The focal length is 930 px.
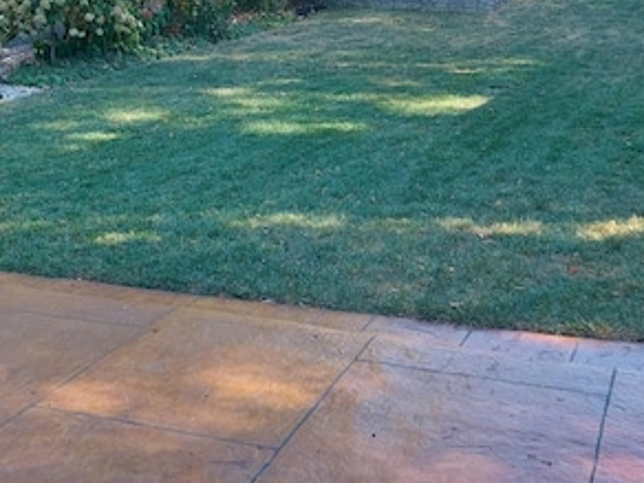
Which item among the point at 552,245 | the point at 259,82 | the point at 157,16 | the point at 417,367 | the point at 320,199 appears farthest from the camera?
the point at 157,16

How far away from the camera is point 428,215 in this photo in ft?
17.1

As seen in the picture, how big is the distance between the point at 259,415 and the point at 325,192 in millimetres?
2675

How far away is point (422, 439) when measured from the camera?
9.81ft

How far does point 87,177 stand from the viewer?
6.08m

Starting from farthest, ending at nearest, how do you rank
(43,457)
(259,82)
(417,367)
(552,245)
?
1. (259,82)
2. (552,245)
3. (417,367)
4. (43,457)

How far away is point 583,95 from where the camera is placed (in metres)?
8.38

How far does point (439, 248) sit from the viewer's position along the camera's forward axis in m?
4.72

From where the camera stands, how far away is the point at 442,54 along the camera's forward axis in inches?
436

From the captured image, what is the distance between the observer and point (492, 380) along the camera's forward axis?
3389 mm

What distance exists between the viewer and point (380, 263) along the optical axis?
453cm

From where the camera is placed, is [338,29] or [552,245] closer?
[552,245]

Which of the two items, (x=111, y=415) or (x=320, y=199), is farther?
(x=320, y=199)

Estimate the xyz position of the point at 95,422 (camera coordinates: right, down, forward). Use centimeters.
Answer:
(-73, 58, 311)

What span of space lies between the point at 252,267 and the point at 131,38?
710 centimetres

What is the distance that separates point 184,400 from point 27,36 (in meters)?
8.60

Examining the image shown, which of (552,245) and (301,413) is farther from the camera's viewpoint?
(552,245)

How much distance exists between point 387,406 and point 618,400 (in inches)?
31.0

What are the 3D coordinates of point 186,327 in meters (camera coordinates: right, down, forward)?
(-0.55, 0.34, 3.85)

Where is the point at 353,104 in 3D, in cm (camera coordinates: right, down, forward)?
(28, -122, 824)

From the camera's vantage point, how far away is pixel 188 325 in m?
3.87

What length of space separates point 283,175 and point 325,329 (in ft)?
7.80

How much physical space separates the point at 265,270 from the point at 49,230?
1.37m
